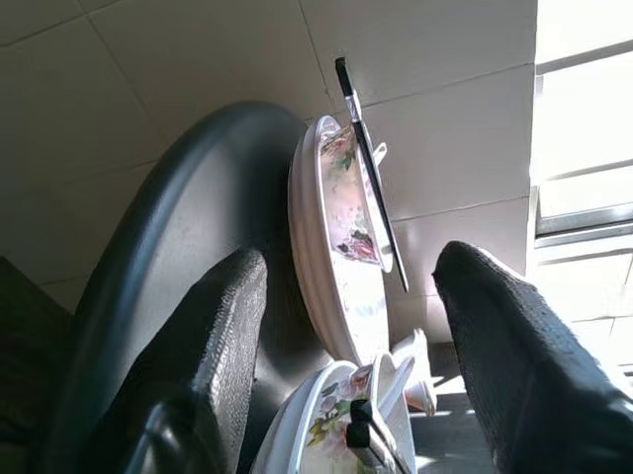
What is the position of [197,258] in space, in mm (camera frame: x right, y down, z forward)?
(-54, 12, 177)

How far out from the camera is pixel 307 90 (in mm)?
496

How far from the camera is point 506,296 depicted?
71 mm

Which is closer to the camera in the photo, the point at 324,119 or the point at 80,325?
the point at 80,325

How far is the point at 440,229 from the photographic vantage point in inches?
25.26

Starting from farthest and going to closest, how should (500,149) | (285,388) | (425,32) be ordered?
(500,149) → (425,32) → (285,388)

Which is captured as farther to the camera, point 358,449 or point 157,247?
point 157,247

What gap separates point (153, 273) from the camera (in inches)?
5.91

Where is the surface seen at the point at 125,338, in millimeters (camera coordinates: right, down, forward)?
(-65, 36, 133)

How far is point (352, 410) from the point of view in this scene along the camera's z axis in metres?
0.132

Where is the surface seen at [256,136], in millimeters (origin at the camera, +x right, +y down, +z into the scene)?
(-40, -62, 263)

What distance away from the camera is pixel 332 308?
256 millimetres

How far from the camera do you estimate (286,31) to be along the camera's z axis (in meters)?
0.451

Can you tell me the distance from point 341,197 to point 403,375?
0.429 feet

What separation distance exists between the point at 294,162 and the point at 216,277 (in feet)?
0.744

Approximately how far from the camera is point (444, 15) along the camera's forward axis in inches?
16.95

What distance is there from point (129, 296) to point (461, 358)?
0.110 m

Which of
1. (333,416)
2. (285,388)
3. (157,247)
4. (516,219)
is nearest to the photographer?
(157,247)

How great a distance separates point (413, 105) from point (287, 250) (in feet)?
1.045

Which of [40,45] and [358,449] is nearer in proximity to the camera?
[358,449]

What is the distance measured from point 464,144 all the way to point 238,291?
521 millimetres

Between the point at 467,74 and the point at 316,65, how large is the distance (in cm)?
17.9

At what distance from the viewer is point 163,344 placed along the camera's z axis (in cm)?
6.3
